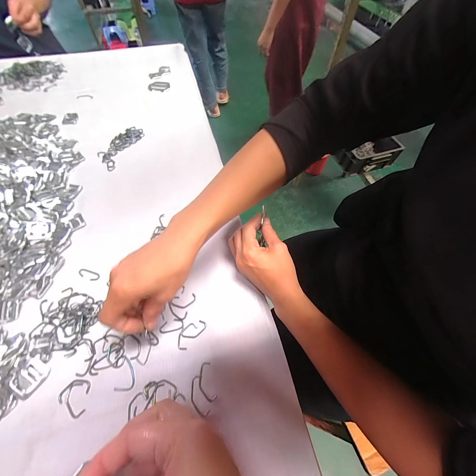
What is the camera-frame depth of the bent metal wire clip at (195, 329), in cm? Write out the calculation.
Edges: (183, 337), (204, 322)
True size parallel to the image plane ≈ 3.4 cm
Apparent size = √((204 - 183)² + (337 - 322)²) = 26 px
Focal length ≈ 220 px
Depth = focal length · true size / apparent size = 220 · 3.4 / 26 = 28.8 cm
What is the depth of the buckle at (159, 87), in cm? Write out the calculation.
Edges: (148, 85), (170, 87)
True size parallel to the image plane ≈ 5.9 cm
Apparent size = √((170 - 148)² + (87 - 85)²) = 22 px
Depth = focal length · true size / apparent size = 220 · 5.9 / 22 = 59.0 cm
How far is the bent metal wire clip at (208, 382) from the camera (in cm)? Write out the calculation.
Edges: (204, 362), (211, 403)
True size parallel to the image plane ≈ 4.8 cm
Apparent size = √((211 - 204)² + (403 - 362)²) = 42 px
Depth = focal length · true size / apparent size = 220 · 4.8 / 42 = 25.1 cm
